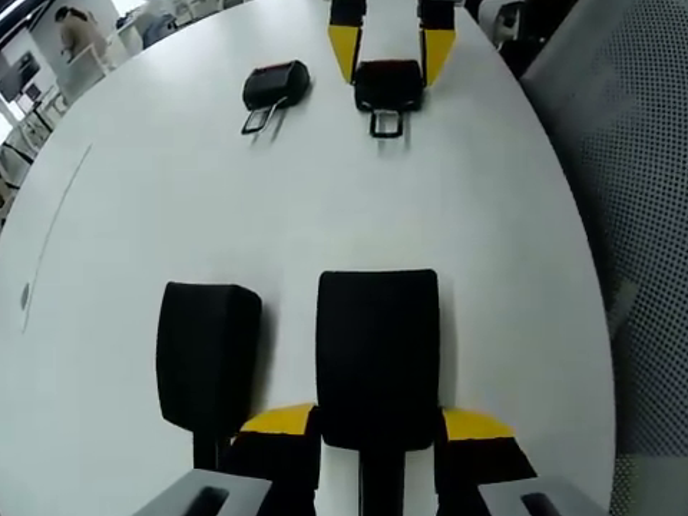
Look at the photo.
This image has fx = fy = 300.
estimated 3D distance, the surface at (x=427, y=280) to the surface at (x=384, y=121) (mm): 136
distant one of the surface at (x=427, y=280), the surface at (x=314, y=274): surface at (x=314, y=274)
the surface at (x=215, y=45) distance from the surface at (x=314, y=274) (mm): 410
distance camera to the surface at (x=215, y=45) (mm): 344
the surface at (x=518, y=208) distance from the surface at (x=187, y=192) (mm): 233
range to the surface at (x=384, y=121) (mm): 203
larger camera distance the surface at (x=187, y=192) or the surface at (x=330, y=260): surface at (x=187, y=192)
